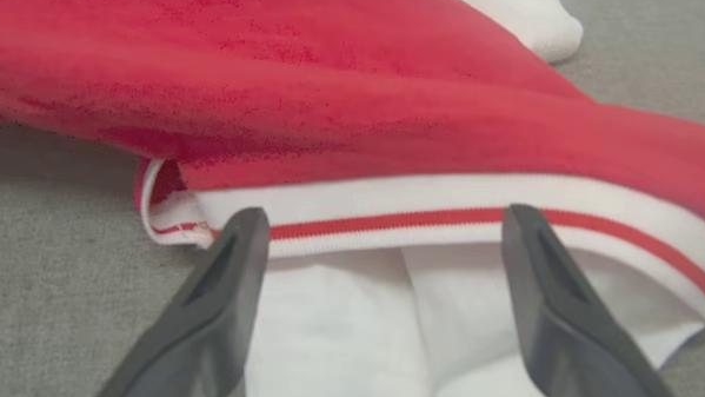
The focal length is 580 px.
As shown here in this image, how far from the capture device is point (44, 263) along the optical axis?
6.87 inches

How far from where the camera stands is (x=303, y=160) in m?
0.153

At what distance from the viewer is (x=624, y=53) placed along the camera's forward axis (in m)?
0.223

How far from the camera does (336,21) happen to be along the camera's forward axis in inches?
7.41

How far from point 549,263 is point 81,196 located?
152 millimetres

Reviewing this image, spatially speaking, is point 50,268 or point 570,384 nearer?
point 570,384

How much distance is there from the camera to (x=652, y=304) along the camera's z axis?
140mm

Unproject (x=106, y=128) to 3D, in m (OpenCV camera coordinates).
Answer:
(-0.068, -0.019, 0.163)

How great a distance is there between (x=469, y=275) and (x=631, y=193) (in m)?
0.043

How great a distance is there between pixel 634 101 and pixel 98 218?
0.608 feet

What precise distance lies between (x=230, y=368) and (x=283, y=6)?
0.140 meters

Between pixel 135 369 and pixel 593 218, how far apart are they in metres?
0.101

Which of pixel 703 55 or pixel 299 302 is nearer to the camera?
pixel 299 302

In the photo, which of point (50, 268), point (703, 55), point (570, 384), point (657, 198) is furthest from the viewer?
point (703, 55)

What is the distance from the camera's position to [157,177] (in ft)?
0.561

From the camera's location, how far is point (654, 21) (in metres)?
0.237

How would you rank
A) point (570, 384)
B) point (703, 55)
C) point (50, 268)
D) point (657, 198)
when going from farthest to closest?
point (703, 55)
point (50, 268)
point (657, 198)
point (570, 384)

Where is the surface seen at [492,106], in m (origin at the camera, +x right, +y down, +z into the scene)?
(0.035, -0.023, 0.141)

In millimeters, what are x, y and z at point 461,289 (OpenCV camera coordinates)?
(27, 22, 147)

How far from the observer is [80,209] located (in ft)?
0.606

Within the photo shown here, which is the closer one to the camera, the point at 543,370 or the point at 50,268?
the point at 543,370

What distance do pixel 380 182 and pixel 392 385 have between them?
0.160 feet

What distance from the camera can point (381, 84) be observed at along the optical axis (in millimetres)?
148
